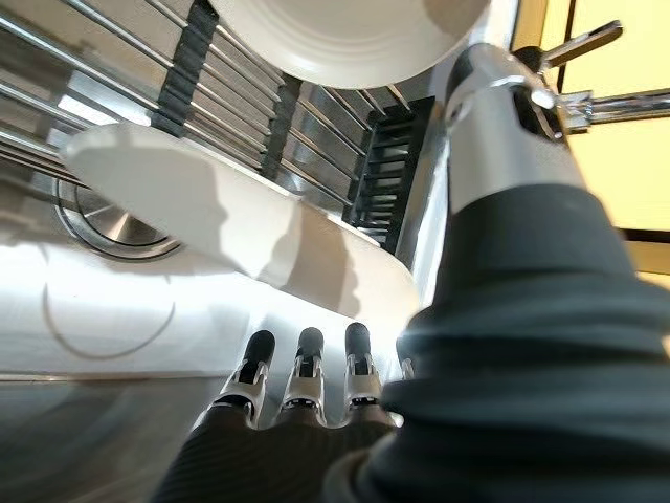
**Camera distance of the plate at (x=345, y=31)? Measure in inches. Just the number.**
9.4

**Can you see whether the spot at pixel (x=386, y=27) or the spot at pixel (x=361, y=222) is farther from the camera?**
spot at pixel (x=361, y=222)

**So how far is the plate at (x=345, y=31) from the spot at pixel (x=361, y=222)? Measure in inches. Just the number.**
6.9

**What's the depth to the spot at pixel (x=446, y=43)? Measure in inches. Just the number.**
8.5

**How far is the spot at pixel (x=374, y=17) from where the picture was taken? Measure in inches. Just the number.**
9.0

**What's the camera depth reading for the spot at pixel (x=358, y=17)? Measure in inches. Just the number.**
9.1

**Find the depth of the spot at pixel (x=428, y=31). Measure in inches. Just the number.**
8.7

